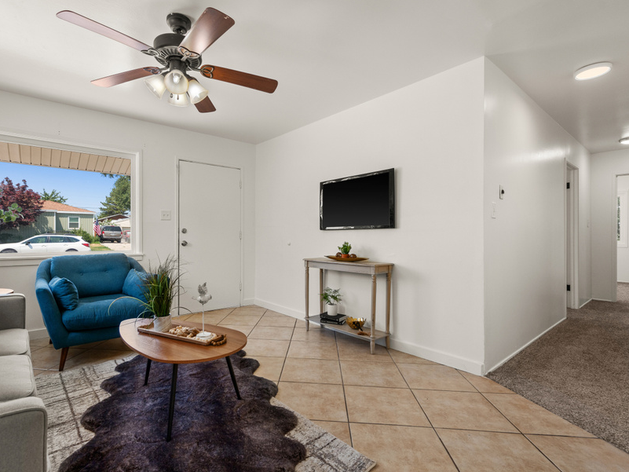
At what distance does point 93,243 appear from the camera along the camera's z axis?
141 inches

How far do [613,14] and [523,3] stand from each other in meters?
0.62

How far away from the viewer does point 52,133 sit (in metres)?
3.18

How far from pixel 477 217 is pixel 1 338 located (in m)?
3.25

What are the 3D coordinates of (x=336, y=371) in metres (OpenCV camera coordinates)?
(0.15, 1.04, 2.59)

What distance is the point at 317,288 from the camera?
3933mm

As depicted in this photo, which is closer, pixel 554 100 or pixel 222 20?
pixel 222 20

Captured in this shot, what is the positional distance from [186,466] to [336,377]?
126cm

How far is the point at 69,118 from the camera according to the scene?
328 cm

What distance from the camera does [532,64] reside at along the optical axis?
2.76 meters

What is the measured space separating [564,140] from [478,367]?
10.8 feet

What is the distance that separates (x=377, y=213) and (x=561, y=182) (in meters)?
2.45

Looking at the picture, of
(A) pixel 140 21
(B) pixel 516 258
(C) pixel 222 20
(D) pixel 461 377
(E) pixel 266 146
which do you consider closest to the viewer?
(C) pixel 222 20

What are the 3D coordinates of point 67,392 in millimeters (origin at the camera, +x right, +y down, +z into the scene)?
(-1605, 1014, 2030)

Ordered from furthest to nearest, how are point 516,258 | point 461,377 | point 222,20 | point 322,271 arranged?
1. point 322,271
2. point 516,258
3. point 461,377
4. point 222,20

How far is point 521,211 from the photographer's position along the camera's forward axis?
10.4 ft

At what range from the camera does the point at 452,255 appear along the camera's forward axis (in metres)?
2.79

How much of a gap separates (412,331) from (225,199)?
2.94 metres

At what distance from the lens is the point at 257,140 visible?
4702mm

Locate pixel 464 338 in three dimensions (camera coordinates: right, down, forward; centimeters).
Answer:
(115, 80, 272)

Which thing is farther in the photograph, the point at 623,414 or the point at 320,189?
the point at 320,189

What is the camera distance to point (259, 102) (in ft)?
10.9

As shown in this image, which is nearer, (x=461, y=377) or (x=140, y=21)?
(x=140, y=21)
